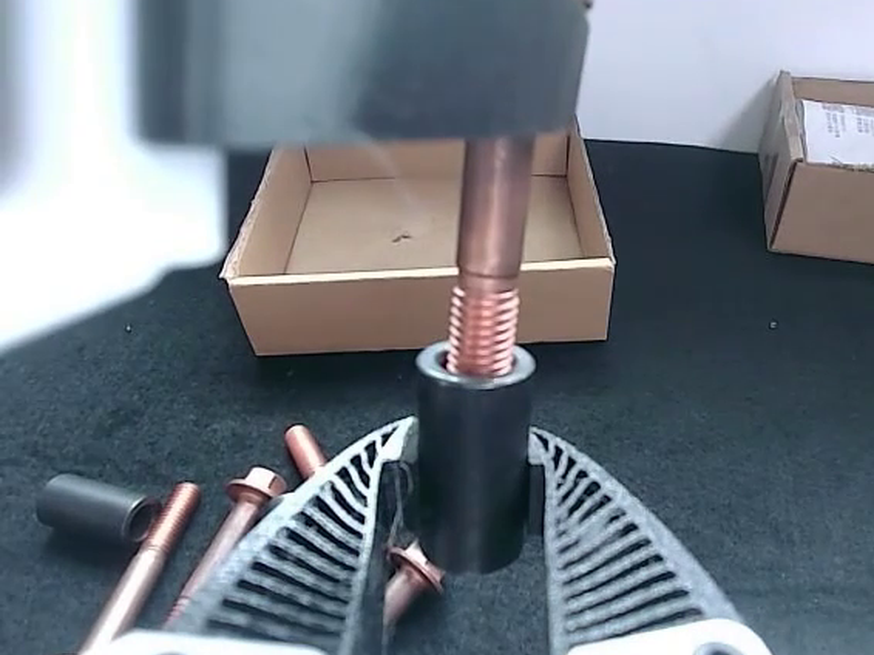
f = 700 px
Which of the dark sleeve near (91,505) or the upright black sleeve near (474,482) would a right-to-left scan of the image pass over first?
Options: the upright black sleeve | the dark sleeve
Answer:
the upright black sleeve
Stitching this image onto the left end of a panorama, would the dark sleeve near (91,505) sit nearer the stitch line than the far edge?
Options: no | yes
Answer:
no
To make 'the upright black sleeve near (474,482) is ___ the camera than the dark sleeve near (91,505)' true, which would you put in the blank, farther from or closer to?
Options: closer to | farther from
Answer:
closer to
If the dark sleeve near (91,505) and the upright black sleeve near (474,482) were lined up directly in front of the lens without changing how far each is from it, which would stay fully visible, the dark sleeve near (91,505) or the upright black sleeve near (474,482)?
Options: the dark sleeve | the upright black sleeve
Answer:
the upright black sleeve
